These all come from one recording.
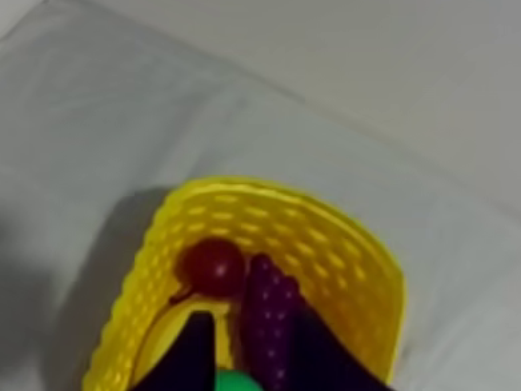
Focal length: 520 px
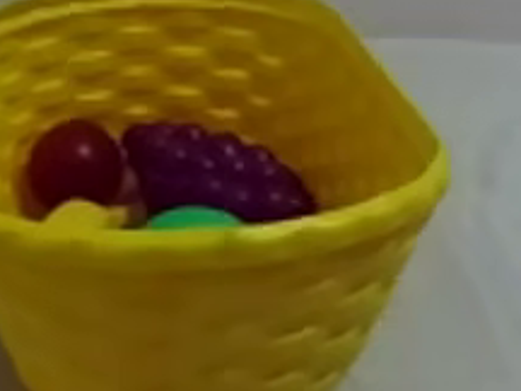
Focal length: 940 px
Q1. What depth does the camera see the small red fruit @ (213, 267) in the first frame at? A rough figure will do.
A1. 0.43 m

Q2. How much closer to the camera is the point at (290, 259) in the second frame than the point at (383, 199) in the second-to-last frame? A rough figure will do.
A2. 0.24 m

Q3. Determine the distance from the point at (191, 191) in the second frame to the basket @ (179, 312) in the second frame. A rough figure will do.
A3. 0.13 m

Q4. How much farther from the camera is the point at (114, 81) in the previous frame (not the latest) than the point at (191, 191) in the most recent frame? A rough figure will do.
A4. 0.09 m

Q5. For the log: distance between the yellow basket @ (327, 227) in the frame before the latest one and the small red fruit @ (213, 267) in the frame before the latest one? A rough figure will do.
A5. 0.10 m

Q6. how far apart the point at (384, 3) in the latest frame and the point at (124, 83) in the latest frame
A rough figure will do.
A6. 0.30 m

